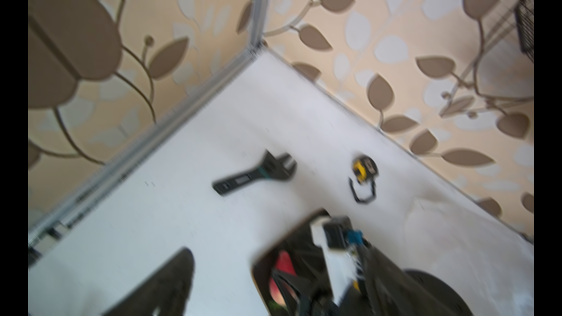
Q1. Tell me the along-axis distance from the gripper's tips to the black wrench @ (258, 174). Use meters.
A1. 0.282 meters forward.

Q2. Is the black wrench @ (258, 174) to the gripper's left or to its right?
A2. The answer is left.

